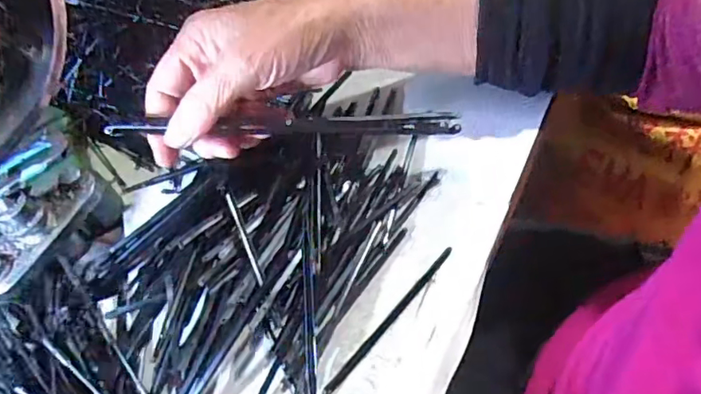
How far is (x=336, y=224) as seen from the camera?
0.31 meters

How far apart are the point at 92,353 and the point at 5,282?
0.192ft

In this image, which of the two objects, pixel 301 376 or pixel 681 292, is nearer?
pixel 681 292

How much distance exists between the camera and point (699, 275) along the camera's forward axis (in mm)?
241

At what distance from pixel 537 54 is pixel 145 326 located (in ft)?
0.89

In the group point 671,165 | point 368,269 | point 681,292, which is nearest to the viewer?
point 681,292

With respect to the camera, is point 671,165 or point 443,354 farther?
point 671,165

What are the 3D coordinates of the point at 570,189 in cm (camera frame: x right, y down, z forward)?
(24.9, -0.9, 62.2)

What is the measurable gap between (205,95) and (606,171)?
0.47m

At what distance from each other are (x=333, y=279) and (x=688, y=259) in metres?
0.17

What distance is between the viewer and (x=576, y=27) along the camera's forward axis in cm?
32.6

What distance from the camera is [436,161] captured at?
1.126 feet

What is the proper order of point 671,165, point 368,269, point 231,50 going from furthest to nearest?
1. point 671,165
2. point 368,269
3. point 231,50

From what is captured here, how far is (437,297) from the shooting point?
30.0cm

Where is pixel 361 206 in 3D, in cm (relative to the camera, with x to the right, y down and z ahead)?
(0.6, 0.5, 32.4)

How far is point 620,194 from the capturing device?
60.8 centimetres

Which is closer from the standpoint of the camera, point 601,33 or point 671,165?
point 601,33

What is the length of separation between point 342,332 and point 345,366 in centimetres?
1.7

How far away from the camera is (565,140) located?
1.963ft

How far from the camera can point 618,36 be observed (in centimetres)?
33.0

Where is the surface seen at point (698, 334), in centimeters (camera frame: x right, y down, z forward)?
(14.1, 5.6, 22.3)

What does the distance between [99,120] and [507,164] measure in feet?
0.87

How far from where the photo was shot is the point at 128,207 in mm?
359
